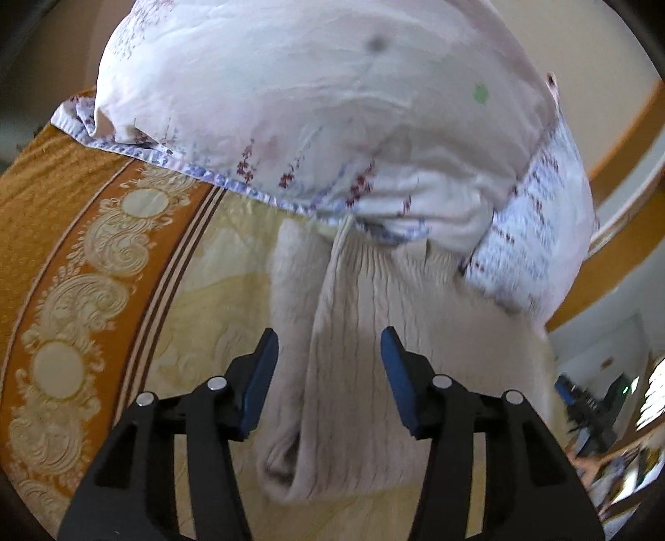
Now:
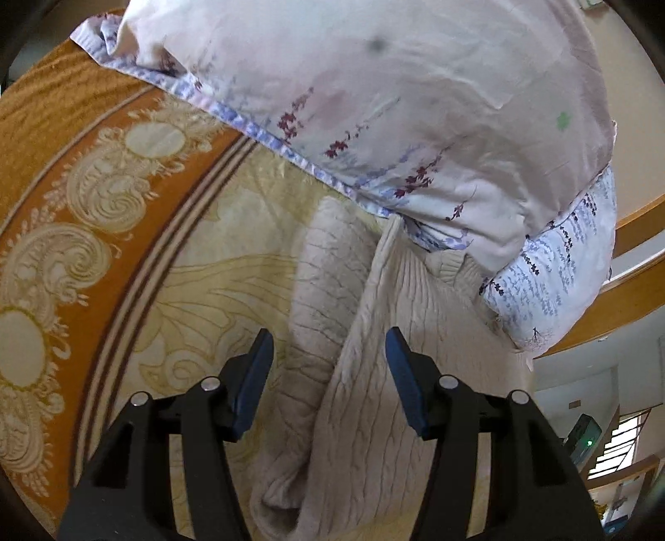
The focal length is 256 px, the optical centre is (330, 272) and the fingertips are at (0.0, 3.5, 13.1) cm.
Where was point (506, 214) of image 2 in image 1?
[457, 195]
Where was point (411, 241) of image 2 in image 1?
[376, 242]
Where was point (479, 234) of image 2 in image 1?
[436, 219]
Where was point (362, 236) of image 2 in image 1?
[317, 244]
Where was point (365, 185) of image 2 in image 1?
[320, 203]
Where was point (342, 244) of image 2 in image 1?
[300, 254]
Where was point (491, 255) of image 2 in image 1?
[454, 236]
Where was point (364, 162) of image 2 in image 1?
[311, 185]
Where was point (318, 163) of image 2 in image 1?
[277, 195]
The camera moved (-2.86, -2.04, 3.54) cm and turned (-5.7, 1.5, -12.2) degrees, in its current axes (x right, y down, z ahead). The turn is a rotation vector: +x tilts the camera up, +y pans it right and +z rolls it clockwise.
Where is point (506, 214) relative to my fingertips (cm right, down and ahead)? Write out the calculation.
Same point in image 1: (457, 195)
Lens distortion: too large to triangulate
Depth by eye ≈ 22.1 cm
Right of the camera ≈ 18.7 cm
Down from the camera ≈ -6.2 cm
From the fingertips = (right, down, depth) - fingertips = (18.7, -6.2, 22.1) - (0.0, 3.5, 13.1) = (18.7, -9.7, 9.0) cm
Between the fingers? no
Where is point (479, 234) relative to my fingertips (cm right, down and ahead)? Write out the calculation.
Same point in image 1: (436, 219)
Lens distortion: too large to triangulate
Depth by eye ≈ 23.0 cm
Right of the camera ≈ 15.3 cm
Down from the camera ≈ -3.9 cm
From the fingertips = (right, down, depth) - fingertips = (15.3, -3.9, 23.0) - (0.0, 3.5, 13.1) = (15.3, -7.4, 9.9) cm
Between the fingers? no
